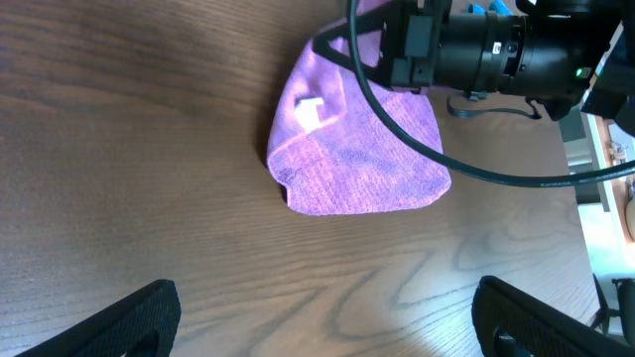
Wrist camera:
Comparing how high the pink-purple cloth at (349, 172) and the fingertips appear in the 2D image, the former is higher.
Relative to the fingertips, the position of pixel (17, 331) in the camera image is lower.
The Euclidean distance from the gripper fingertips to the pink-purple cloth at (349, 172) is 271 millimeters.
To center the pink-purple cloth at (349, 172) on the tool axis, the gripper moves 33 millimeters right and 79 millimeters down.
